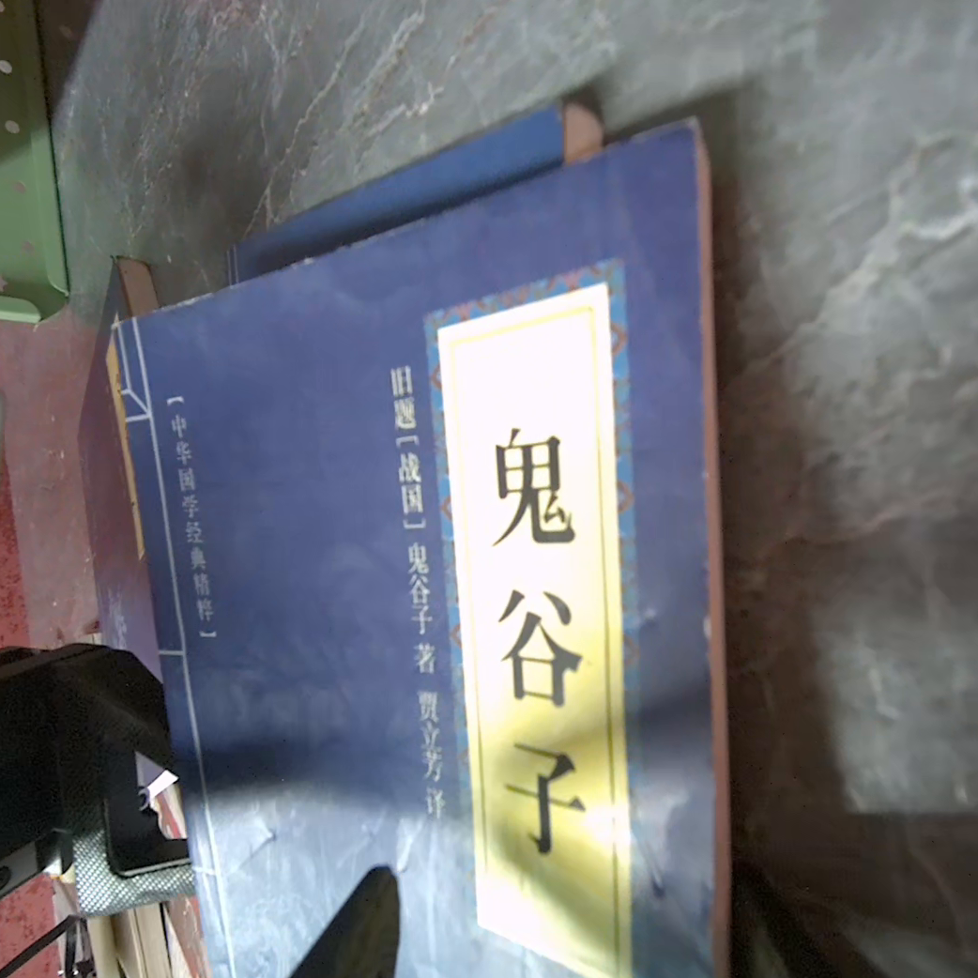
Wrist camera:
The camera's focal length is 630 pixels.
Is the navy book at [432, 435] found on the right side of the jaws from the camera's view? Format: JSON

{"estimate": false}

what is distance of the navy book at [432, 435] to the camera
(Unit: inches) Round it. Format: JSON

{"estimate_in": 4}

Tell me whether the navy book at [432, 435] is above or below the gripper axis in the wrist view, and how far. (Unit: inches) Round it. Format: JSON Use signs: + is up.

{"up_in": 2}

